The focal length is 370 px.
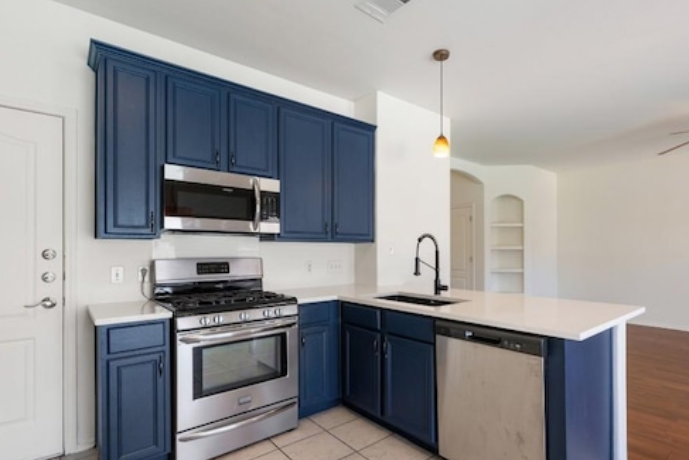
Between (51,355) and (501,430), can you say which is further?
(51,355)

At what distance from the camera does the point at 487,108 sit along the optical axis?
12.6 ft

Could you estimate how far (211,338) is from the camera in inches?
88.8

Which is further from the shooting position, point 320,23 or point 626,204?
point 626,204

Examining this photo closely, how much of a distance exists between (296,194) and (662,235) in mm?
5945

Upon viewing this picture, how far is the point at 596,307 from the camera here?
77.7 inches

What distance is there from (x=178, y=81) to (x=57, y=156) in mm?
856

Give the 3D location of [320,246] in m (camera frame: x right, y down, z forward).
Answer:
(-0.20, 0.17, 3.51)

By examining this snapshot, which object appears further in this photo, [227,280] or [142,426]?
[227,280]

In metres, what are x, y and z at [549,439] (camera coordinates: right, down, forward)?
(0.93, 0.95, 1.53)

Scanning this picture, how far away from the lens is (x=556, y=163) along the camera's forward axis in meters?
6.11

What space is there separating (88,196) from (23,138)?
432 mm

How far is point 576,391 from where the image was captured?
155cm

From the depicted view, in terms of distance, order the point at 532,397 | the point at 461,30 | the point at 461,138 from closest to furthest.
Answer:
the point at 532,397
the point at 461,30
the point at 461,138

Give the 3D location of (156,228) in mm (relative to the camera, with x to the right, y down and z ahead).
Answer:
(-1151, 5, 2470)

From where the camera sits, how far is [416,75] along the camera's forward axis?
3.21 meters

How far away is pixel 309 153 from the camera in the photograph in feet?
10.4

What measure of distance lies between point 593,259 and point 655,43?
479cm

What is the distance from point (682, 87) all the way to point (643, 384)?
9.03 feet

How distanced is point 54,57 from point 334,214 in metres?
2.04

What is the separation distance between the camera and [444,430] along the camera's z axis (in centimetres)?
203

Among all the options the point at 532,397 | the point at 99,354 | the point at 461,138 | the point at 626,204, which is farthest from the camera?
the point at 626,204

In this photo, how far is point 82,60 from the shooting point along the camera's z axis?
8.58 ft
